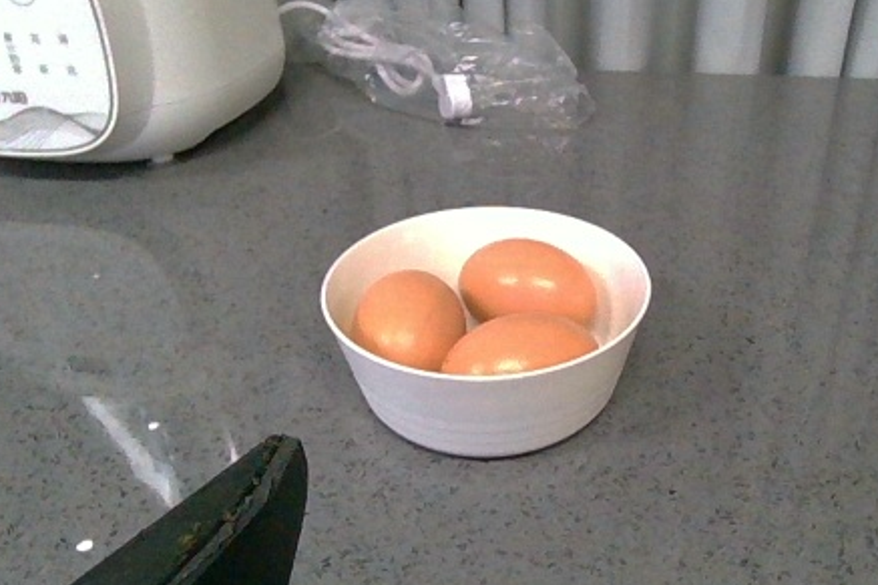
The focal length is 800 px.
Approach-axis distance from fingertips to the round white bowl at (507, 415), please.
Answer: 0.127 m
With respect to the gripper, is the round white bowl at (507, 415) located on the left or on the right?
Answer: left
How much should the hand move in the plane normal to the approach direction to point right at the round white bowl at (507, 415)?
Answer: 0.023 m to the left, then 0.097 m down
